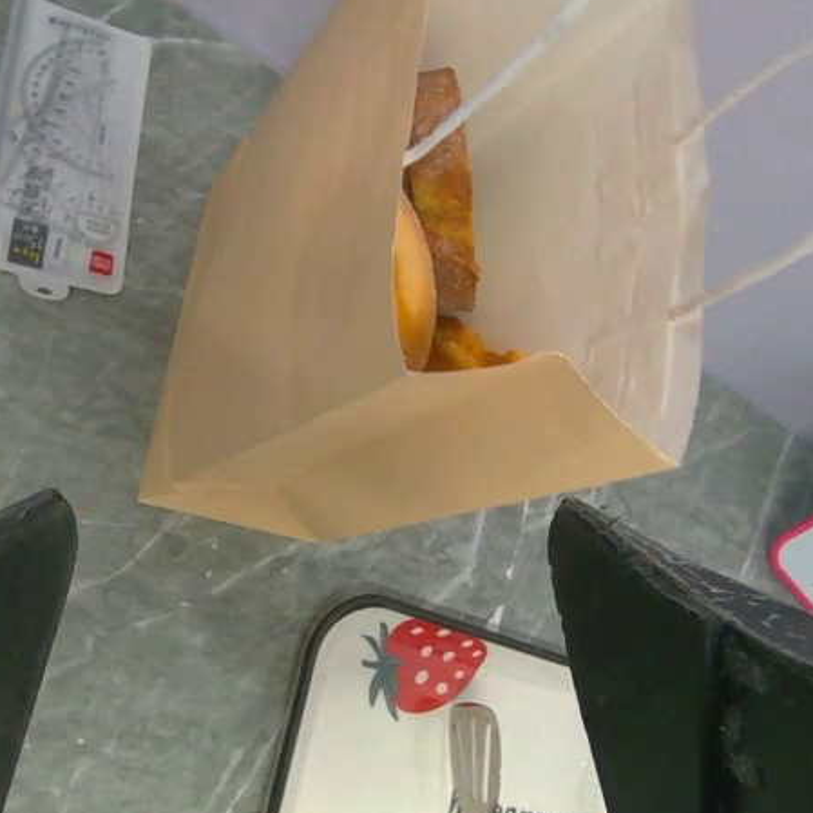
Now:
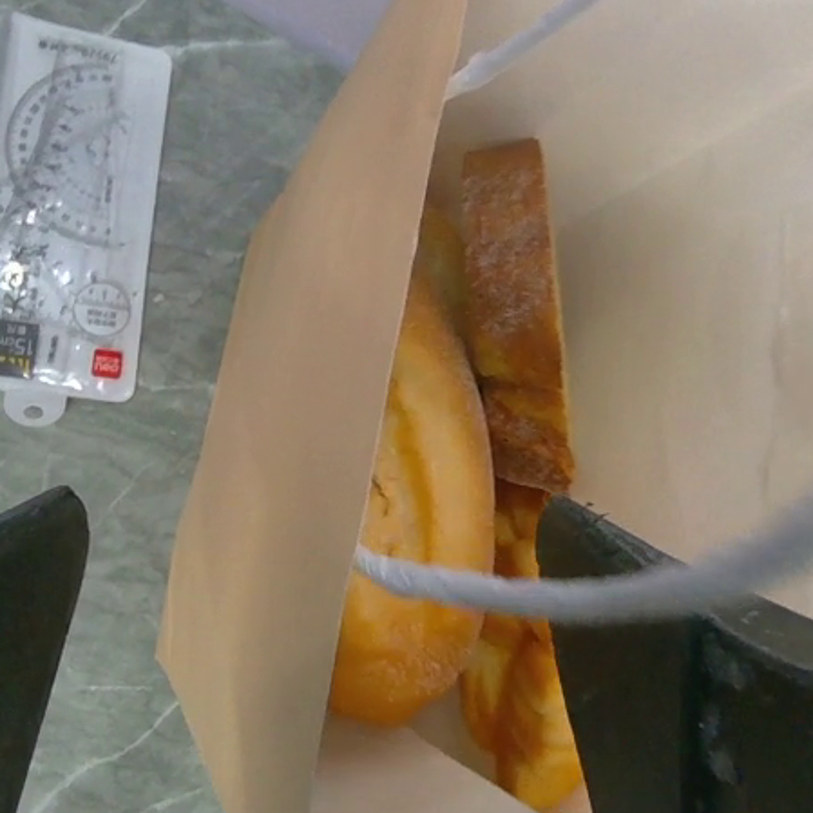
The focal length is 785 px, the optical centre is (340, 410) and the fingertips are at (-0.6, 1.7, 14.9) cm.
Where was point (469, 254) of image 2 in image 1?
[414, 125]
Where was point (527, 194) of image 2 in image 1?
[448, 89]
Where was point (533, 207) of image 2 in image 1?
[451, 99]
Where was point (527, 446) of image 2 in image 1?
[448, 258]
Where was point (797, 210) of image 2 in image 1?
[605, 104]
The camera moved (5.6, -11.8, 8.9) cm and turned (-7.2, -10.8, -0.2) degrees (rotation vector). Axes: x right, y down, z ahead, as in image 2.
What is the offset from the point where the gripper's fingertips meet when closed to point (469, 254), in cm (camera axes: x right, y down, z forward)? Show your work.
In image 1: (414, 125)
Lens distortion: small
Without the rotation = (414, 125) rotated by (7.2, 10.8, 0.2) degrees = (578, -6)
Shift in y = -6 - 254 = -260 px
Pixels from centre = -6 - 410 = -416 px
Depth = (focal length * move down - pixels from centre * move ahead) / shift = (785 * (-11.8) - (-416) * 8.9) / (-260) = (-9263 - (-3702.4)) / (-260) = -5560.6 / (-260) = 21.4 cm
Right of the camera = (x - centre x) * depth / focal length = (469 - 340) * 21.4 / 785 = 3.5 cm
Down from the camera = (y - centre y) * depth / focal length = (254 - 410) * 21.4 / 785 = -4.3 cm
Offset = (right, down, depth) - fingertips = (3.5, -4.3, 21.4) - (-0.6, 1.7, 14.9) = (4.1, -6.0, 6.5) cm
Would closing now pinch that exact spot? no
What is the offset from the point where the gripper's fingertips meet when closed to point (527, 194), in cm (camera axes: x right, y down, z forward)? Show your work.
In image 1: (448, 89)
Lens distortion: small
Without the rotation = (448, 89) rotated by (7.2, 10.8, 0.2) degrees = (619, -52)
Shift in y = -52 - 194 = -246 px
Pixels from centre = -52 - 410 = -462 px
Depth = (focal length * move down - pixels from centre * move ahead) / shift = (785 * (-11.8) - (-462) * 8.9) / (-246) = (-9263 - (-4111.8)) / (-246) = -5151.2 / (-246) = 20.9 cm
Right of the camera = (x - centre x) * depth / focal length = (527 - 340) * 20.9 / 785 = 5.0 cm
Down from the camera = (y - centre y) * depth / focal length = (194 - 410) * 20.9 / 785 = -5.8 cm
Offset = (right, down, depth) - fingertips = (5.0, -5.8, 20.9) - (-0.6, 1.7, 14.9) = (5.6, -7.5, 6.0) cm
Would closing now pinch that exact spot? no
